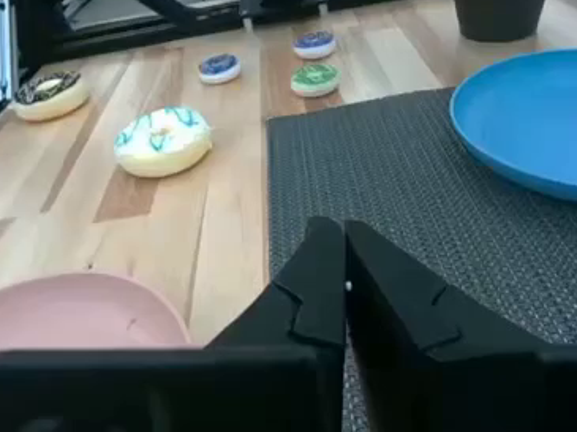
Would tapping the cream donut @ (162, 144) from the left move it closer to the middle of the image? Answer in JSON.
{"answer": "yes"}
Pushing the cream donut from its left side in the image, would it travel toward the middle or the edge of the photo? Answer in JSON.
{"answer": "the middle"}
With col = 1 - int(2 * x / width), which index would the pink plate @ (75, 310) get, column 1 or column 0? Answer in JSON.
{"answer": "column 1"}
